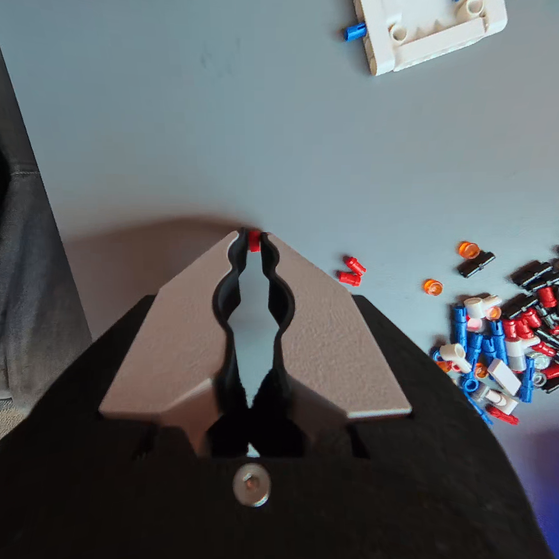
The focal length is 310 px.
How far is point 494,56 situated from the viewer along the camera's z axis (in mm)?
144

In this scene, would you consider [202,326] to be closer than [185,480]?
No

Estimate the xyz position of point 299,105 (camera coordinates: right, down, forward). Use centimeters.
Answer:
(0.9, -8.1, 14.3)

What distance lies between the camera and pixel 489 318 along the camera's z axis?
16.6 cm

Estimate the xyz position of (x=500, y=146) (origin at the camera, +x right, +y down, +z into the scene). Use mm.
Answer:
(103, -63, 153)

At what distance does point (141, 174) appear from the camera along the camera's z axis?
5.67 inches

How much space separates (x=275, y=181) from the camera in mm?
149

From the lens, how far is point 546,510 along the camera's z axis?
0.640 ft

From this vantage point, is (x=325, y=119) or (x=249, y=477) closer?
(x=249, y=477)

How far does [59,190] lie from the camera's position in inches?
5.63

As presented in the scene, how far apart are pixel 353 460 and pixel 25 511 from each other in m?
0.053

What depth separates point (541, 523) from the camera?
196 mm

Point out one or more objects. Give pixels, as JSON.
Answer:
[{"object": "small red pin", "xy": [253, 241]}]

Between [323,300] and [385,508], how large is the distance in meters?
0.054

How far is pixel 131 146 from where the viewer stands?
141mm

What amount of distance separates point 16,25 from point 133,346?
0.161m

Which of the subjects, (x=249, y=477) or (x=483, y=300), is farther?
(x=483, y=300)

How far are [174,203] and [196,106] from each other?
0.150ft
